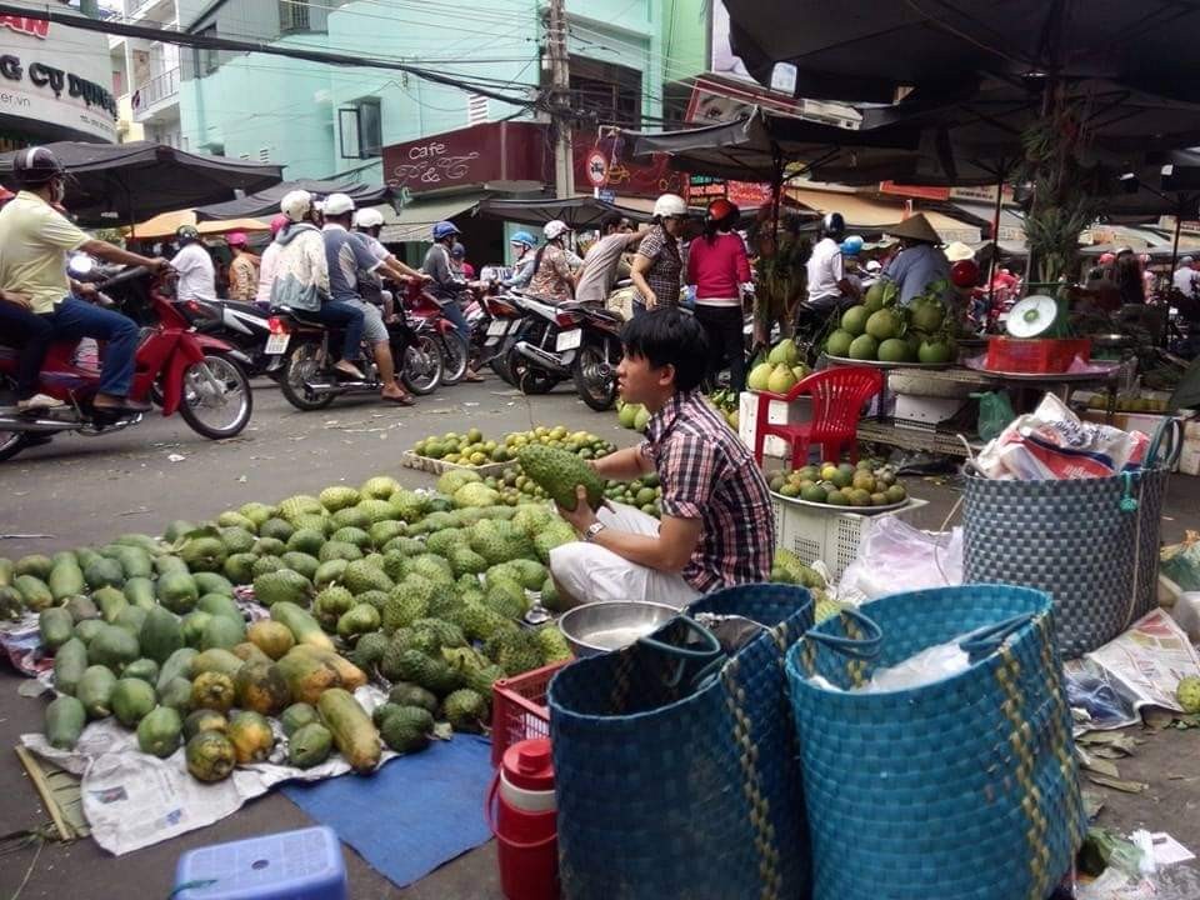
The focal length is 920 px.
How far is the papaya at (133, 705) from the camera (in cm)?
291.8
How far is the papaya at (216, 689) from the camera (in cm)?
288.9
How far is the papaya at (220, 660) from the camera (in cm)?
301.6
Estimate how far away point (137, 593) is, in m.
3.703
